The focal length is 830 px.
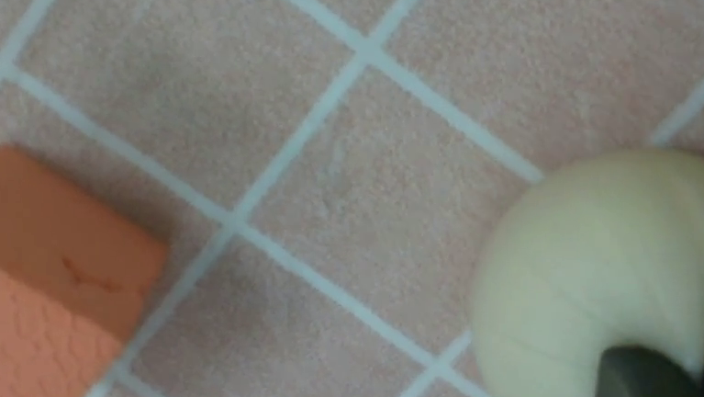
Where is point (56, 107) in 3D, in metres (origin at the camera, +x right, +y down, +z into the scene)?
(-0.049, -0.015, 0.138)

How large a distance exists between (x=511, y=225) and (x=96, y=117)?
7.0 centimetres

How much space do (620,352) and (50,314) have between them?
0.082 m

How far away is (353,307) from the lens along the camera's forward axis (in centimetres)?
14.8

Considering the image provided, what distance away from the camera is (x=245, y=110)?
13.7cm

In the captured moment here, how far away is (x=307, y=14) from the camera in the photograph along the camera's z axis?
132mm

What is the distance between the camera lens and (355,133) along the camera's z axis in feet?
0.453

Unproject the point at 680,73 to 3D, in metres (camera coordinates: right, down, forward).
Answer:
(0.052, -0.020, 0.134)

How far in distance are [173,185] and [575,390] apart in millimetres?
73

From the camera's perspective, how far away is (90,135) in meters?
0.139

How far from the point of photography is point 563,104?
136 millimetres

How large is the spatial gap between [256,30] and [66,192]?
43 millimetres

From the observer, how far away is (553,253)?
4.85 inches

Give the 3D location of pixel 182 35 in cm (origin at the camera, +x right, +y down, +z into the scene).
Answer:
(-2.7, -2.6, 13.3)

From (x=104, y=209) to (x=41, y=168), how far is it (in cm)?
1.3

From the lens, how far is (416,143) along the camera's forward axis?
13.9 centimetres

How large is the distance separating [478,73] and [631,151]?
27 millimetres

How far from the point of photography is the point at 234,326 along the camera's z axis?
15.0cm
